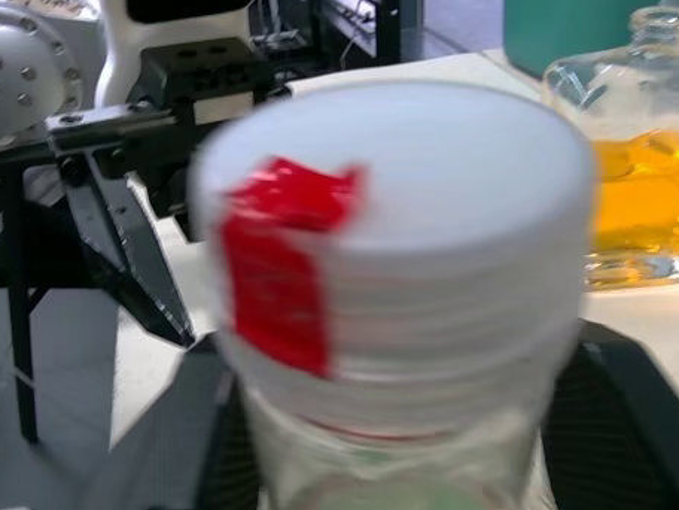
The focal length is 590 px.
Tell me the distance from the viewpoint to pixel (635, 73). Around 28.8 cm.
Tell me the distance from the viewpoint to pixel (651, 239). Around 31.9 cm.
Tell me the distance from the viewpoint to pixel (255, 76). Around 18.0 cm.
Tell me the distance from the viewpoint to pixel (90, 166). Around 17.9 cm.
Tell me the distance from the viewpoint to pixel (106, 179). Around 17.7 cm.
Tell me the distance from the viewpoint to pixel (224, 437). Around 6.0 cm.
